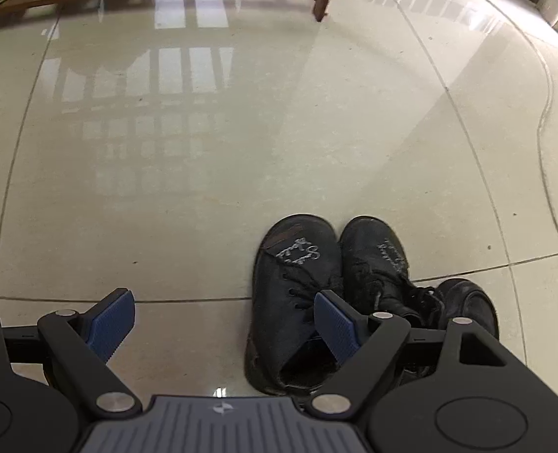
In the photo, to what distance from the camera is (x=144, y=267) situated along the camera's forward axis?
1.060 ft

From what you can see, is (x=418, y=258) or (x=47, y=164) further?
(x=418, y=258)

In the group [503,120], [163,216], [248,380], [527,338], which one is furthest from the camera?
[503,120]

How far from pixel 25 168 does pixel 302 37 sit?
415 mm

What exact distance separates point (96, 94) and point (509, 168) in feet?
1.967

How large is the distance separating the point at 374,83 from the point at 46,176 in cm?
44.0

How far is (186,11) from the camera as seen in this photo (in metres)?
0.468

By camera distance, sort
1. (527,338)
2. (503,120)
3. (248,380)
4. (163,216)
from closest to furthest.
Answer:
1. (248,380)
2. (163,216)
3. (527,338)
4. (503,120)

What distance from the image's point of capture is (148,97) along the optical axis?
0.394 m

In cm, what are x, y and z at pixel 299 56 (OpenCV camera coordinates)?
(3.5, -23.5, 47.5)

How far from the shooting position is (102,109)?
0.374 m

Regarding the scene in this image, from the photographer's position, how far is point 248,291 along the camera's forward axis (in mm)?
339

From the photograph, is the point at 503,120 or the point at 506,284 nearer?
the point at 506,284

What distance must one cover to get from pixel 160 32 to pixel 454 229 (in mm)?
466

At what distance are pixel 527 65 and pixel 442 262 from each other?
2.113 ft

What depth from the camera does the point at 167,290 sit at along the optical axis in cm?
32.1

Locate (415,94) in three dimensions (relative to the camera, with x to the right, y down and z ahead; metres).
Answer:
(0.210, -0.192, 0.502)

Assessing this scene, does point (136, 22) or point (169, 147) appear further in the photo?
point (136, 22)

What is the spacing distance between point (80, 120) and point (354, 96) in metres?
0.347

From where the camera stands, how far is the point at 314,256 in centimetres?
31.1

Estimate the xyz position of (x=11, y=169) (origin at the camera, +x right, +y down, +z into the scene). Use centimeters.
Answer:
(-28.9, -6.0, 32.2)

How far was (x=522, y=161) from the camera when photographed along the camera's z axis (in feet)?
1.692

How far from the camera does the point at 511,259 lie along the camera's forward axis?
1.415 ft
